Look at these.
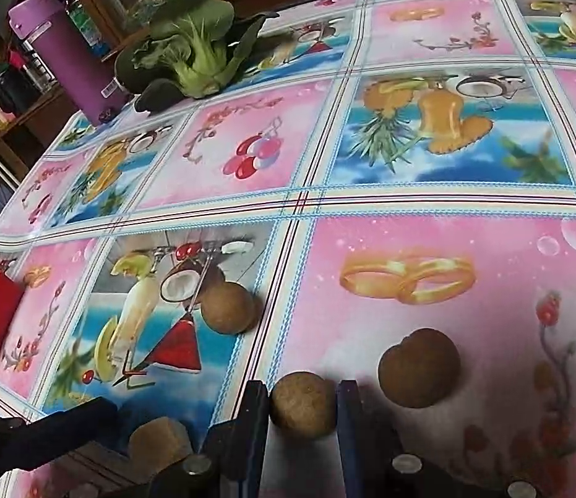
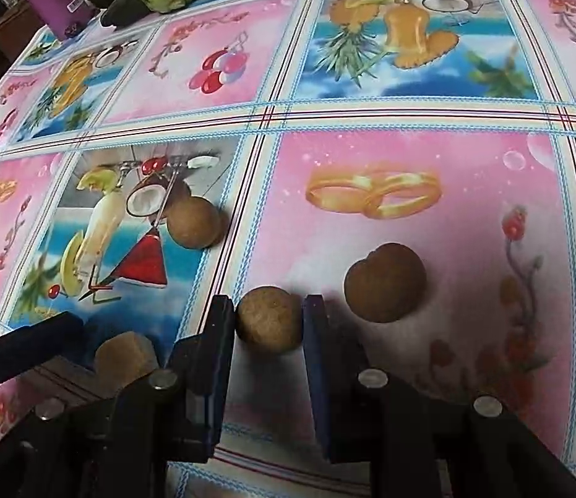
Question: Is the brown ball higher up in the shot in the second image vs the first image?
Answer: yes

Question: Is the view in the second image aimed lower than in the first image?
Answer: yes

